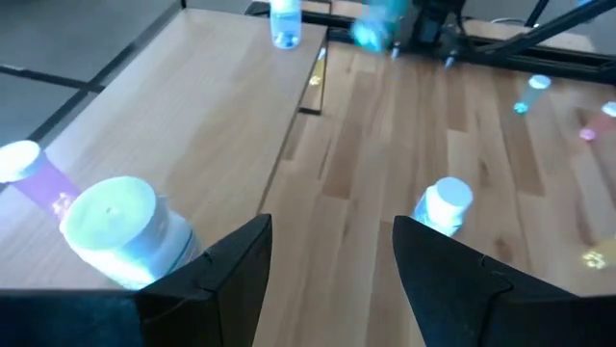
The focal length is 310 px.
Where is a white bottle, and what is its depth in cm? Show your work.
Pixel: (446, 201)
Opposite edges: (425, 193), (464, 213)
Apparent size = sqrt((464 - 425)^2 + (213 - 193)^2) = 44 px
Real size ≈ 4.6 cm
Depth = focal length * real size / apparent size = 310 * 4.6 / 44 = 32.4 cm
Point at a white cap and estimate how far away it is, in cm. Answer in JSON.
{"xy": [22, 154], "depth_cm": 18.4}
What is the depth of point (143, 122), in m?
0.287
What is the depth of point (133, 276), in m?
0.143
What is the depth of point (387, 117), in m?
0.517
